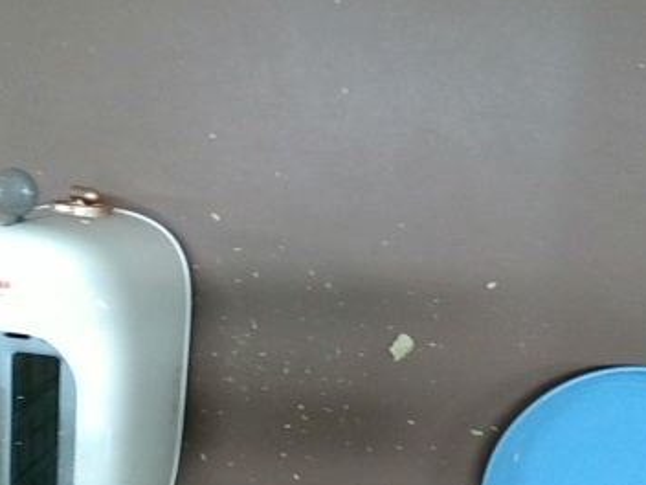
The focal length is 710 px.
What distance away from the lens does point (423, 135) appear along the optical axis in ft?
1.595

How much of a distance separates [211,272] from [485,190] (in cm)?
19.5

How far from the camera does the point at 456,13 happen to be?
0.479 m

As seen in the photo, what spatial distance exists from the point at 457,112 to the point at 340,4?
0.341ft

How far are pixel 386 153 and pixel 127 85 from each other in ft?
0.590

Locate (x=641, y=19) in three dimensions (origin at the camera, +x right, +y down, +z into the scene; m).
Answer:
(0.204, -0.142, 0.478)

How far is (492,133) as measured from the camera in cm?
48.6

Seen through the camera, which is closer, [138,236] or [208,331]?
[138,236]

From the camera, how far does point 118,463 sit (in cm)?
35.2

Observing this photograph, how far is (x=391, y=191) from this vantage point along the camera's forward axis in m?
0.490

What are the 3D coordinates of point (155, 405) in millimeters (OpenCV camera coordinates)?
(-100, 96, 411)

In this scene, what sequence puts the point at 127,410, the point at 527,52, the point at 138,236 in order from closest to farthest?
the point at 127,410 → the point at 138,236 → the point at 527,52

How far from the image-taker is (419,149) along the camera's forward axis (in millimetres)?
487

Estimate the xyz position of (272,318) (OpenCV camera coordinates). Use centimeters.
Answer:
(-3.6, 5.4, 49.8)

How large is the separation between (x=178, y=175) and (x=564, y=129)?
259 millimetres

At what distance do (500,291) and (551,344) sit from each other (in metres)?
0.053

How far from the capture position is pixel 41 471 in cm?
38.6

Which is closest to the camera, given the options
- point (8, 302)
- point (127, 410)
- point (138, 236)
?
point (8, 302)

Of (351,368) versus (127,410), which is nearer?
(127,410)

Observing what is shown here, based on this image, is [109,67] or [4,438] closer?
[4,438]

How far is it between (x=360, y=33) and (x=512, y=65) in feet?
0.333

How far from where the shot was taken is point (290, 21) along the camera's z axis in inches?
18.93

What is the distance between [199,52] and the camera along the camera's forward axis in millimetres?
483
